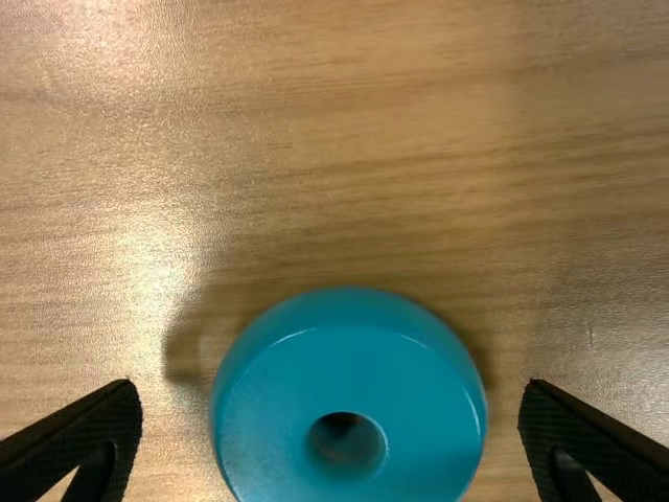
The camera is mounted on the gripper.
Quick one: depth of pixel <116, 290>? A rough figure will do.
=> about 104 mm
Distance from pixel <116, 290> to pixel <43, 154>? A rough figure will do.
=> about 37 mm
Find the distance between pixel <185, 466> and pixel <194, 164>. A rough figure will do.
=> about 85 mm
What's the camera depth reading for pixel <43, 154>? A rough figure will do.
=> about 97 mm
